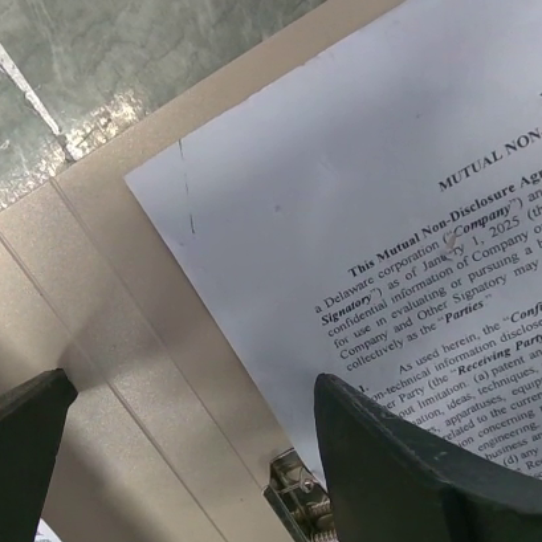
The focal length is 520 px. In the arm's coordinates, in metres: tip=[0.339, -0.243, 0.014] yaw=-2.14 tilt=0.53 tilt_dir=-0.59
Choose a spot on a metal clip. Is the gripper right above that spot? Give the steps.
Metal clip: at (302, 502)
Where the gripper would land: (187, 380)
Gap right in the picture ≈ 0.037 m
Gap up in the picture ≈ -0.043 m
Picture right, in the arm's axes = (cos(yaw), sin(yaw)) = (cos(-2.14), sin(-2.14)) = (-0.539, -0.842)
Picture up, in the arm's axes = (-sin(yaw), cos(yaw)) = (0.842, -0.539)
Move = gap right · picture right + gap up · picture up = 0.037 · (-0.539, -0.842) + (-0.043) · (0.842, -0.539) = (-0.056, -0.008) m
Target = tip + move = (0.339, -0.243) + (-0.056, -0.008) = (0.283, -0.251) m
Length of the move = √((-0.056)² + (-0.008)²) = 0.057 m
Lined up (within 0.02 m)? 0.057 ≥ 0.02, so no
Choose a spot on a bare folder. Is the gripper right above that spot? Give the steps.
Bare folder: at (118, 398)
Where the gripper would land: (187, 380)
Gap right in the picture ≈ -0.021 m
Gap up in the picture ≈ -0.006 m
Picture right, in the arm's axes = (cos(yaw), sin(yaw)) = (cos(-2.14), sin(-2.14)) = (-0.539, -0.842)
Picture up, in the arm's axes = (-sin(yaw), cos(yaw)) = (0.842, -0.539)
Move = gap right · picture right + gap up · picture up = -0.021 · (-0.539, -0.842) + (-0.006) · (0.842, -0.539) = (0.006, 0.021) m
Target = tip + move = (0.339, -0.243) + (0.006, 0.021) = (0.345, -0.222) m
Length of the move = √(0.006² + 0.021²) = 0.022 m
Lined up (within 0.02 m)? 0.022 ≥ 0.02, so no
